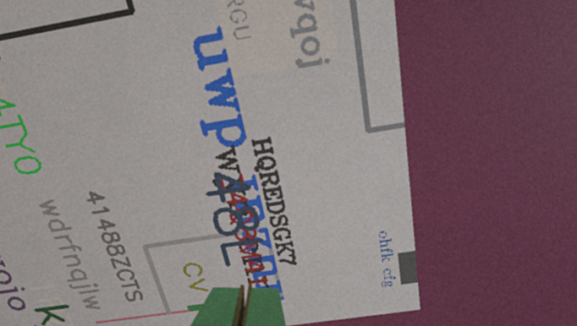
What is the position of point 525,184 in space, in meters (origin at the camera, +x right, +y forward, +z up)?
(0.076, 0.150, -0.007)

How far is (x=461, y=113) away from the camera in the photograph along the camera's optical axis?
0.464 ft

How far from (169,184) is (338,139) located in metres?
0.057

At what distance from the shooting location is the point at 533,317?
171 mm

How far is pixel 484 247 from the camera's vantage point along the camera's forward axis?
160mm

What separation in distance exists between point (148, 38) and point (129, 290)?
0.301 feet

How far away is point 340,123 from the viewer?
143 mm

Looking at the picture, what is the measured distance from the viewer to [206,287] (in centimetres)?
16.9

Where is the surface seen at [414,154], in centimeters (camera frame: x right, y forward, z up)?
(3.9, 14.7, 0.2)

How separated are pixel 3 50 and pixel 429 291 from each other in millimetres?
158

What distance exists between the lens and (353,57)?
135 millimetres

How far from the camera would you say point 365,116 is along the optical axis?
5.61 inches

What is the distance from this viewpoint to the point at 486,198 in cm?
15.2

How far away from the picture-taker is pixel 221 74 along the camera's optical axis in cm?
13.8

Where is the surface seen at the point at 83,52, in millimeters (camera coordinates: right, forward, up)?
(-59, 137, 32)

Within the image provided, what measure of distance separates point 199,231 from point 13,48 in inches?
3.10
